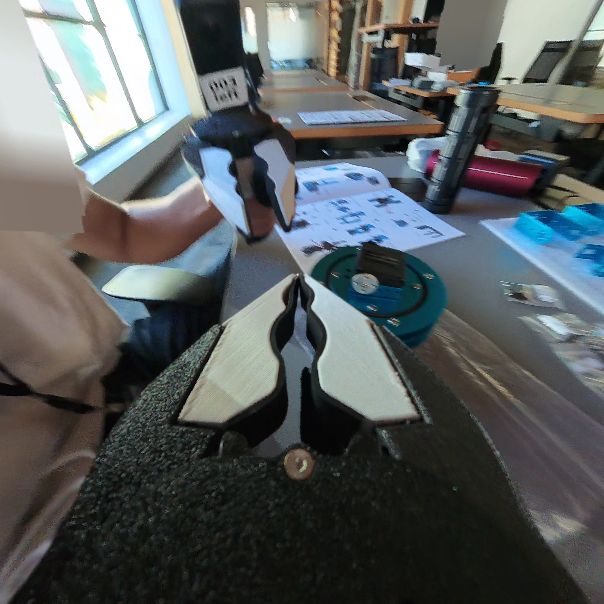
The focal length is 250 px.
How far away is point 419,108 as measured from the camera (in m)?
2.415

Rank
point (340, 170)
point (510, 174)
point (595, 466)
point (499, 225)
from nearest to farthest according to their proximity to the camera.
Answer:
point (595, 466) → point (499, 225) → point (510, 174) → point (340, 170)

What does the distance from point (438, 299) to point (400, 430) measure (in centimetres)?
18.0

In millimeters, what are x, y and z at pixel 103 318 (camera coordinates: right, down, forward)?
(-291, 25, 372)

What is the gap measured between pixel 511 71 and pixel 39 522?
273.33 inches

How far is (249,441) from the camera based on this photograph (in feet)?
0.233

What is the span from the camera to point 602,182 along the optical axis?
4.370 ft

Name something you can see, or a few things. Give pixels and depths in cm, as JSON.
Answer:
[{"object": "round teal disc", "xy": [421, 313], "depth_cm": 20.2}, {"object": "open instruction booklet", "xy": [366, 209], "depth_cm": 49.4}, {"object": "dark ribbed cylinder", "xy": [457, 147], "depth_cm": 40.5}, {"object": "small black box-shaped module", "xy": [380, 261], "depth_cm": 21.1}]

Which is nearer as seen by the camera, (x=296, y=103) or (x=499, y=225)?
(x=499, y=225)

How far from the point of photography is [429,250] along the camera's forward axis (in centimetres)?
39.6

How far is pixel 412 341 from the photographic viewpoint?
0.201 meters

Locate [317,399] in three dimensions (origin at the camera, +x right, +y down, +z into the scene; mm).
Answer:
(4, 28, 73)

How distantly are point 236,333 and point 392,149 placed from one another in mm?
1351

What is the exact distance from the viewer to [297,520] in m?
0.044

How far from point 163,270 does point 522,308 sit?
0.626 metres

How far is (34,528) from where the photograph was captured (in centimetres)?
24.2

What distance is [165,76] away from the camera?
3621mm

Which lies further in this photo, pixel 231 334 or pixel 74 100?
pixel 74 100
